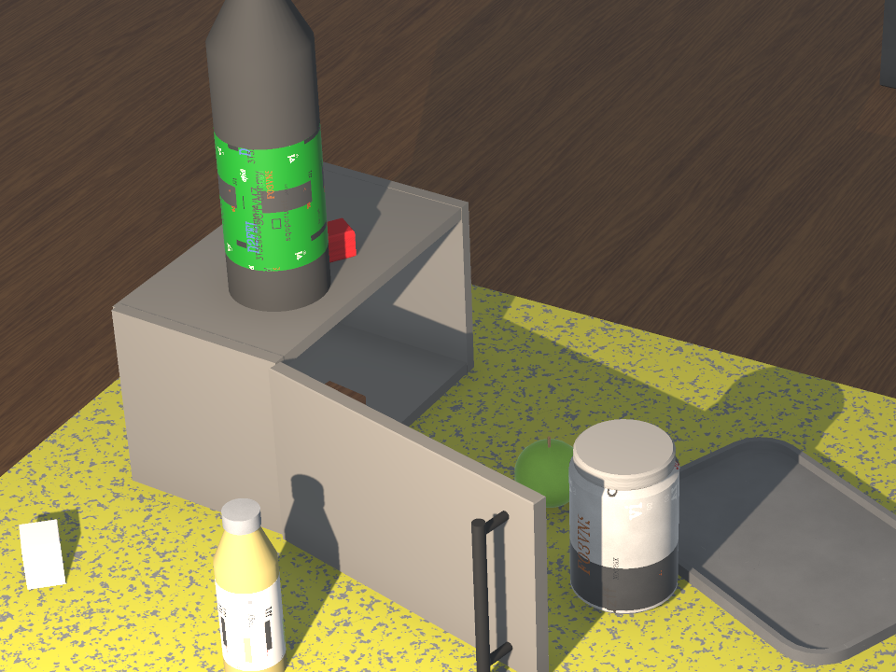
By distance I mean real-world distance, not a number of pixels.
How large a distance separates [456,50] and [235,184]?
2.689 m

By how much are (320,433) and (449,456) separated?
0.146 m

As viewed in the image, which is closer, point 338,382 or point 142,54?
point 338,382

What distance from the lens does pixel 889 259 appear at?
4111mm

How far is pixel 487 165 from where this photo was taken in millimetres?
4413

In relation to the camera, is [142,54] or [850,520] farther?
[142,54]

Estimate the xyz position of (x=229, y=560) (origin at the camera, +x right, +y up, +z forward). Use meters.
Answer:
(-0.168, -0.172, 1.997)

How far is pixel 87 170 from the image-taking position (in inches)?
175.10

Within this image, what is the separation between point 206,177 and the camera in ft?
14.472

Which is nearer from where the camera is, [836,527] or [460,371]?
[836,527]

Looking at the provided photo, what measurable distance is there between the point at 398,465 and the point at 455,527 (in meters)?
0.069

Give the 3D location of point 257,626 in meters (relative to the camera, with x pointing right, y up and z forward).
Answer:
(-0.149, -0.226, 2.023)

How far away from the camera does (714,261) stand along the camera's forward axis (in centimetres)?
412.2

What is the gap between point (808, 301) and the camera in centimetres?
401.2

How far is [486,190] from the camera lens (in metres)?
4.340

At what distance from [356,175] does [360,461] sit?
0.390m

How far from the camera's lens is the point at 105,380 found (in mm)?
3893
